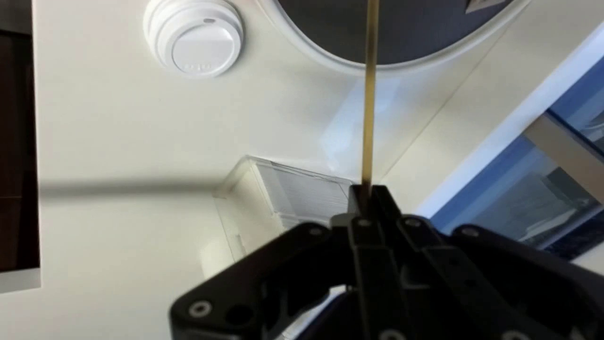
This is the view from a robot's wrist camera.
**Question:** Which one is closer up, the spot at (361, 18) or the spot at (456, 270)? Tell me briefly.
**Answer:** The spot at (456, 270), it seems.

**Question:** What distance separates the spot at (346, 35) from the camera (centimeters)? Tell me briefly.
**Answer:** Its depth is about 40.5 cm.

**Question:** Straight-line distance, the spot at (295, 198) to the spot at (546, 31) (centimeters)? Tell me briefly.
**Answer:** It's about 44.7 cm.

